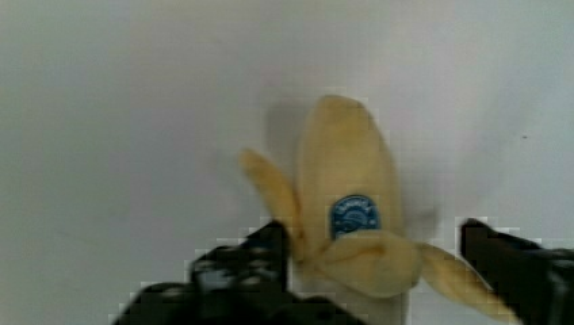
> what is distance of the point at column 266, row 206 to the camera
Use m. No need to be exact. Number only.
0.17
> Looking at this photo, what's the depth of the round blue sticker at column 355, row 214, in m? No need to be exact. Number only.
0.16
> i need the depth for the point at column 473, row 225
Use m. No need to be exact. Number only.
0.16
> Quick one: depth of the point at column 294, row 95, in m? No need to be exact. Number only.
0.17
